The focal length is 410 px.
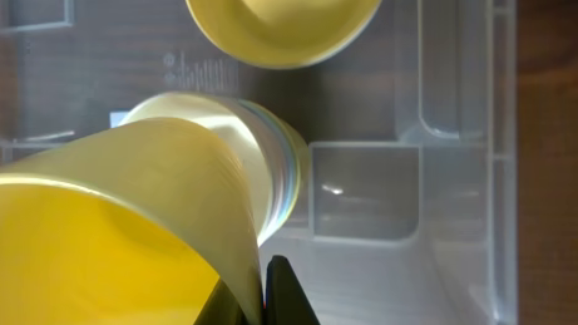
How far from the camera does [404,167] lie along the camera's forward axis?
0.283m

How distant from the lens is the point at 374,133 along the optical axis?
0.285m

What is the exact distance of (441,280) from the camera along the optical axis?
0.285 metres

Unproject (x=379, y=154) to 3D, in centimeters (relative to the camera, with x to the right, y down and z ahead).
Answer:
(6.1, -0.6, 28.6)

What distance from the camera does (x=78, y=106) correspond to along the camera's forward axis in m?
0.333

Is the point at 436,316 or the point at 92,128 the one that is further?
the point at 92,128

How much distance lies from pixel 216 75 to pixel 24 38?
0.191 metres

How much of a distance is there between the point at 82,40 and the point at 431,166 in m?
0.294

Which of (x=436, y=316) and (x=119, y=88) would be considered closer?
(x=436, y=316)

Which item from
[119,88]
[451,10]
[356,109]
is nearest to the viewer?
[451,10]

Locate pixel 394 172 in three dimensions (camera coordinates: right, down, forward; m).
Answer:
(0.071, 0.006, 0.285)

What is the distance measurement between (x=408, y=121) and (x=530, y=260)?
115 millimetres

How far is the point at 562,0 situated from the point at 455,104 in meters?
0.087

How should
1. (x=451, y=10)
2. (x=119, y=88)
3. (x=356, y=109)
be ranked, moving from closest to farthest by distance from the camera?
(x=451, y=10)
(x=356, y=109)
(x=119, y=88)

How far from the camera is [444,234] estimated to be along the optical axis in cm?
28.2

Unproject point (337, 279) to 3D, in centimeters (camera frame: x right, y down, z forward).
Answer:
(3.4, 8.3, 29.9)

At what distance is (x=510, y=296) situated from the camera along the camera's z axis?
277 mm

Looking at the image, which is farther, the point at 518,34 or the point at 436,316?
the point at 436,316

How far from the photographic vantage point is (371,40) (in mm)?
280

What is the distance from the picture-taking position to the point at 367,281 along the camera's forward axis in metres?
0.295

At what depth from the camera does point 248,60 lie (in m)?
0.231

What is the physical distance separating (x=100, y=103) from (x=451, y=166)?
0.274 m

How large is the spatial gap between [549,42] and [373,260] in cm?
17.8
